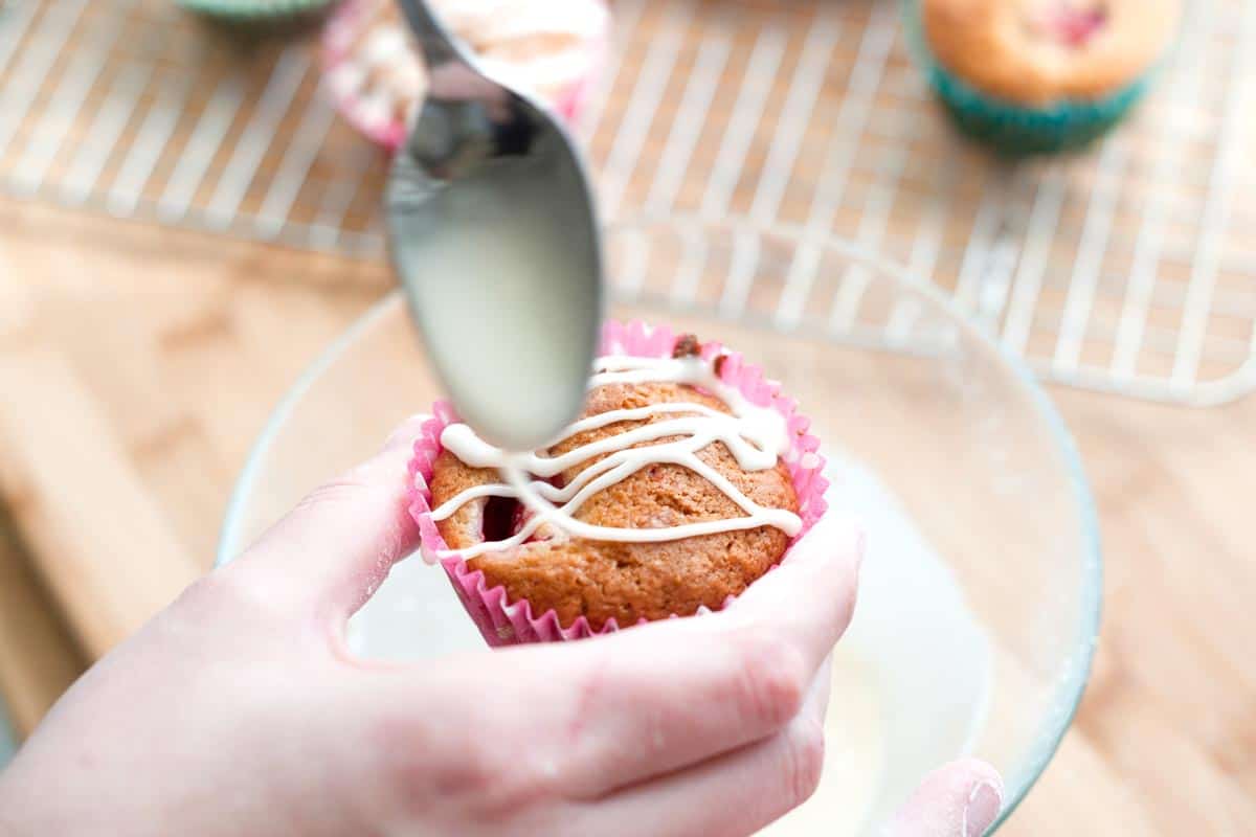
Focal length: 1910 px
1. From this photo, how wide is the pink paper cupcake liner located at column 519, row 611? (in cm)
6.7
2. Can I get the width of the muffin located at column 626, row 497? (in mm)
66
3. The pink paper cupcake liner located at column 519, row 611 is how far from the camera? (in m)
0.309
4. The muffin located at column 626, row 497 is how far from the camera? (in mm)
313
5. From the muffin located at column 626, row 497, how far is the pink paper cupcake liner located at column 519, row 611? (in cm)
2.5
